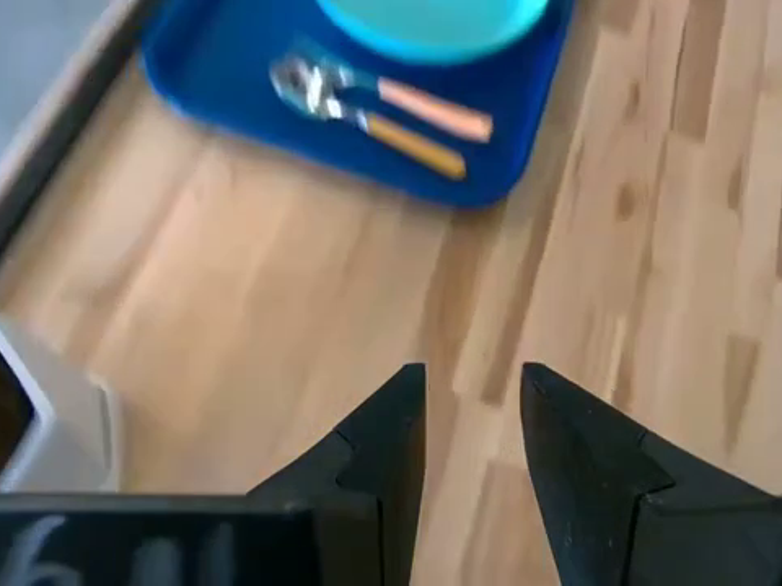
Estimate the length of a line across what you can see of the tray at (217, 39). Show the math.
Physical size: about 33.5 cm
Edge pixels: (170, 103), (544, 103)
Apparent size = 544 - 170 = 374 px
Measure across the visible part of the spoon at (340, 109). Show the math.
Physical size: about 20.3 cm
Edge pixels: (270, 67), (457, 180)
Apparent size = sqrt((457 - 270)^2 + (180 - 67)^2) = 218 px
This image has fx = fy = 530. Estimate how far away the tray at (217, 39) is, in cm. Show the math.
Distance = focal length * physical size / apparent size = 530 * 33.5 / 374 = 47.5 cm
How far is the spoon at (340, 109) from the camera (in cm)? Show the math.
Distance = focal length * physical size / apparent size = 530 * 20.3 / 218 = 49.4 cm
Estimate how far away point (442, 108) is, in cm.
49.0
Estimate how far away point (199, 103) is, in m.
0.464
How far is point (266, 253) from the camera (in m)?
0.439
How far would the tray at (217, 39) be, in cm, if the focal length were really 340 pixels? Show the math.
Distance = focal length * physical size / apparent size = 340 * 33.5 / 374 = 30.5 cm
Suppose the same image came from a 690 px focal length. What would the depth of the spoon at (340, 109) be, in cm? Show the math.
Distance = focal length * physical size / apparent size = 690 * 20.3 / 218 = 64.3 cm
